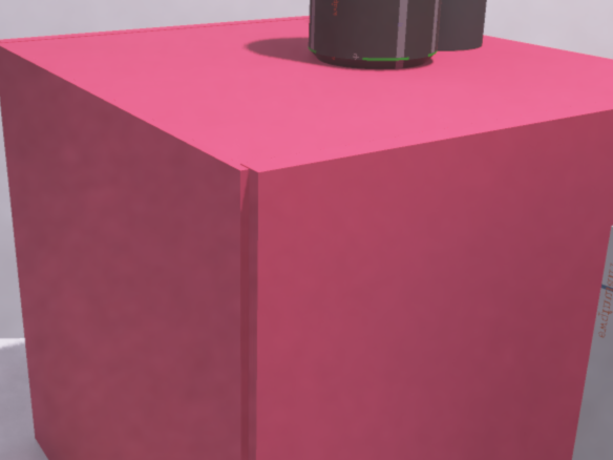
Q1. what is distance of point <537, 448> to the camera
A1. 45.1 cm

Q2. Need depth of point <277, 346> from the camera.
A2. 32.7 cm

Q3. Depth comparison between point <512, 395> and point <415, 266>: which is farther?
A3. point <512, 395>

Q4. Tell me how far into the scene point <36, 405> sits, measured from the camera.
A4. 62.2 cm

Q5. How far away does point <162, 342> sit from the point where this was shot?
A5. 39.1 cm

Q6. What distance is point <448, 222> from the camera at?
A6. 35.8 cm

